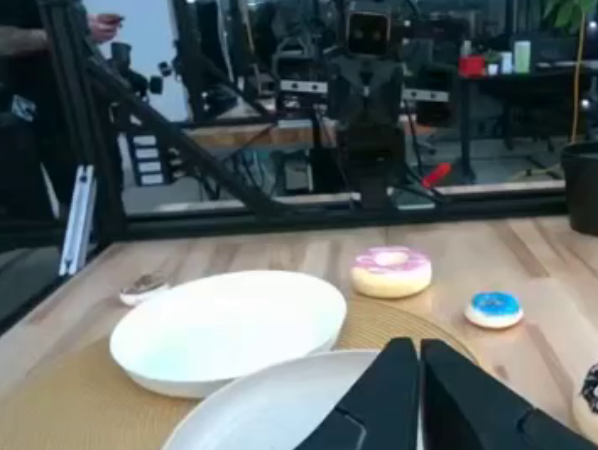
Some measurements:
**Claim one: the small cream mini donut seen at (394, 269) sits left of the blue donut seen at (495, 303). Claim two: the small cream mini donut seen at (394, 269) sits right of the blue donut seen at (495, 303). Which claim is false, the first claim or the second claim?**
the second claim

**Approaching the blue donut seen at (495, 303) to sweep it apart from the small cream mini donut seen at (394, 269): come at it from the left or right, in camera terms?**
left

